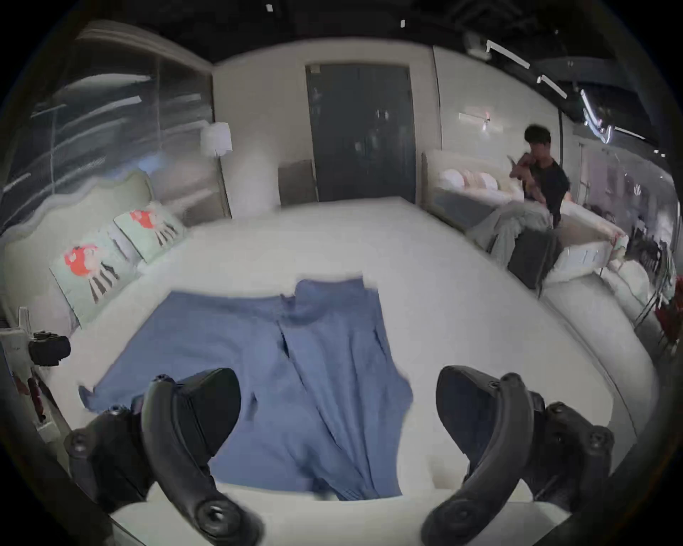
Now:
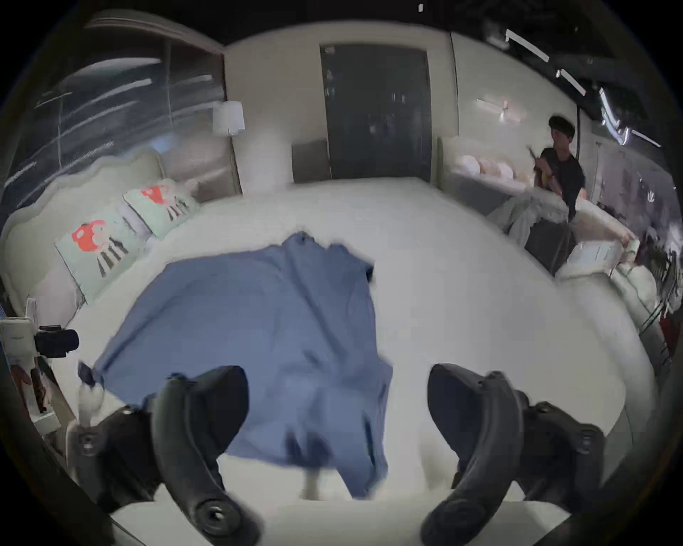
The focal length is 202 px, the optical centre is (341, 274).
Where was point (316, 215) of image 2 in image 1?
[299, 242]
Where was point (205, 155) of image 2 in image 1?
[194, 177]
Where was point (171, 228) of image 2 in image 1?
[161, 254]
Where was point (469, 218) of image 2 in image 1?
[449, 237]
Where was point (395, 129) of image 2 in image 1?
[379, 146]
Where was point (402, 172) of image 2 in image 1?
[388, 189]
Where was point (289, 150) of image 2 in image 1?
[275, 172]
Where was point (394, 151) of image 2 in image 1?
[379, 168]
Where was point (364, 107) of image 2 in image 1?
[349, 126]
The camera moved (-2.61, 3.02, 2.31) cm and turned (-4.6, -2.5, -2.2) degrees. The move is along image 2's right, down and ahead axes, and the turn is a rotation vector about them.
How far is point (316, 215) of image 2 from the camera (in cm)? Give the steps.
In image 1: (299, 242)
Lens distortion: small
With the camera's turn undone = (299, 242) rotated by (4.6, 2.5, 2.2) degrees = (309, 224)
Shift in y = 224 - 215 = 9 px, too small to triangulate
Depth: about 69.8 cm
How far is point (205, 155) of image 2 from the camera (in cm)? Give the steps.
In image 1: (194, 177)
Lens distortion: too large to triangulate
Depth: about 174.0 cm
